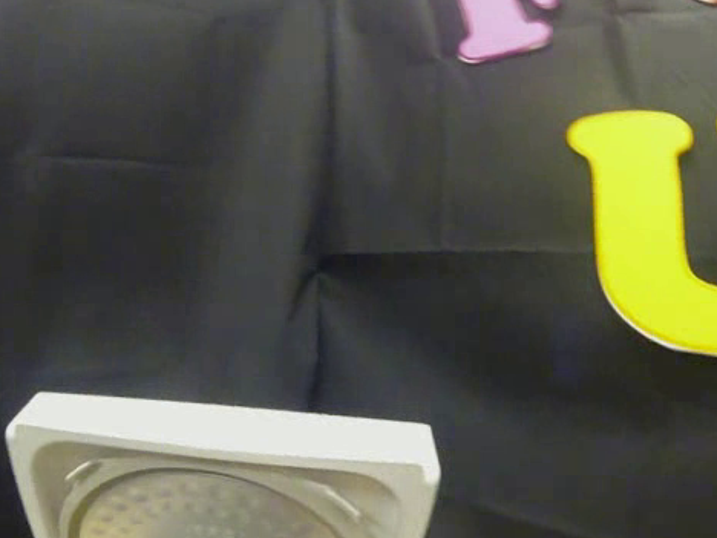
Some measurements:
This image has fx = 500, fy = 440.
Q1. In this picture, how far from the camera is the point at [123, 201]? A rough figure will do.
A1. 81 cm

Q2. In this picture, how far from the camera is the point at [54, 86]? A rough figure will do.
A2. 70 cm

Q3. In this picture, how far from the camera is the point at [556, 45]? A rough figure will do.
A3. 60 cm

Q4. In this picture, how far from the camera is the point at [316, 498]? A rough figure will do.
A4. 13 cm

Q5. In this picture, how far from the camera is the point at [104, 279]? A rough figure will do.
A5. 79 cm

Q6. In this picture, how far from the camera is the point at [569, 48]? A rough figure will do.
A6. 59 cm

